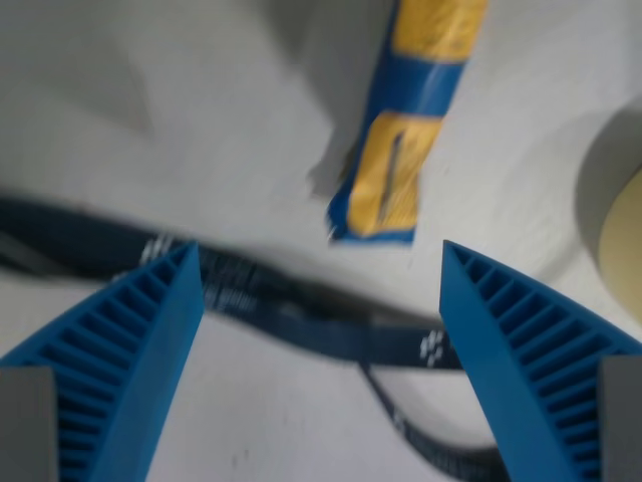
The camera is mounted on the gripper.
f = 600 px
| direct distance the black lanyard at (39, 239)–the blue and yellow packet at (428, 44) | 0.185 metres |
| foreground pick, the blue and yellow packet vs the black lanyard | The blue and yellow packet |
